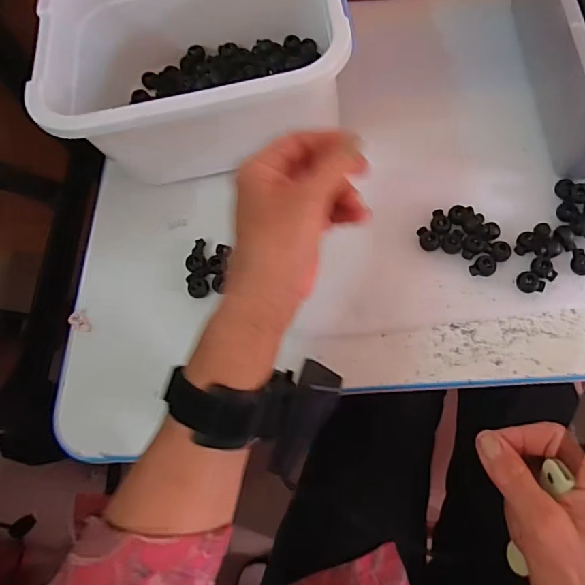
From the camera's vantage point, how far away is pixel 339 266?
409 mm

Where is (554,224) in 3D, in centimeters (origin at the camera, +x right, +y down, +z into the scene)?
(22.6, -5.8, 39.1)

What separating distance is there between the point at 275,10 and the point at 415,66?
0.16 meters

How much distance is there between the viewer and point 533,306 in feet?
1.27

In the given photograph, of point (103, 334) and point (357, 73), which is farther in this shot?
point (357, 73)

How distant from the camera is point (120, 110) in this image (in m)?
0.41

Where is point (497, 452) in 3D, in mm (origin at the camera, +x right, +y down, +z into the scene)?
(133, 102, 312)

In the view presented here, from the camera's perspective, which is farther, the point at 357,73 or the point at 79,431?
the point at 357,73

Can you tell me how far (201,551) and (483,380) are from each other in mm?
229

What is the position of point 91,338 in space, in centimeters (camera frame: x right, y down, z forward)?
(-16.9, 3.7, 45.5)

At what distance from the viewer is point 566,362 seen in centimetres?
37.3

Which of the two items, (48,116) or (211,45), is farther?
(211,45)

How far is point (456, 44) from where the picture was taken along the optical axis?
0.50 metres

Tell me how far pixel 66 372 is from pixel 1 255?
0.24m

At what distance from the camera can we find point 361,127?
501 mm

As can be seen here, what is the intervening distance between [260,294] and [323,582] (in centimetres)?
28.4

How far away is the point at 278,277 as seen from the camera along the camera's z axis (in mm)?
286

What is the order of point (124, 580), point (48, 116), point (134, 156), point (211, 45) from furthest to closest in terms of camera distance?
point (211, 45), point (134, 156), point (48, 116), point (124, 580)

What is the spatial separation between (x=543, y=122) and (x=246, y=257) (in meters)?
0.34

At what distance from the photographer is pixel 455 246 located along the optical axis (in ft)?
1.32

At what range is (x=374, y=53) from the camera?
52.6cm

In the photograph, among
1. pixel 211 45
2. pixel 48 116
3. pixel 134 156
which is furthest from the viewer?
pixel 211 45

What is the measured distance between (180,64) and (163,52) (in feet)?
0.07
